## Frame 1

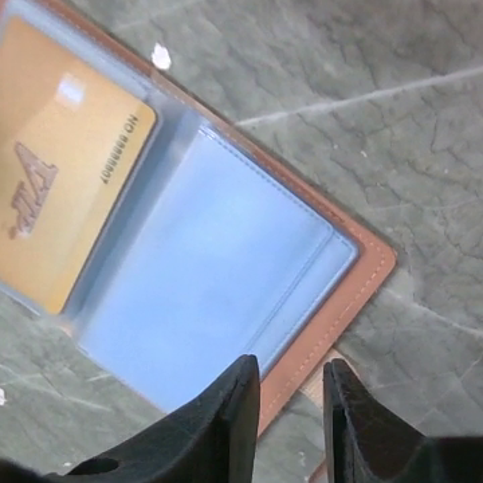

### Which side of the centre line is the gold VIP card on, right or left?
left

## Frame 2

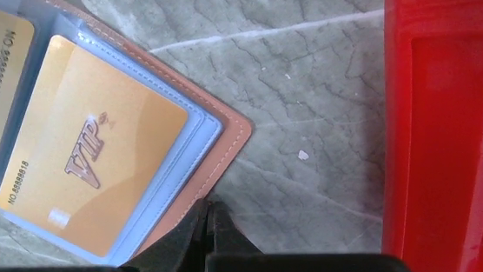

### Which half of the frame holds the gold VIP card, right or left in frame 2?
left

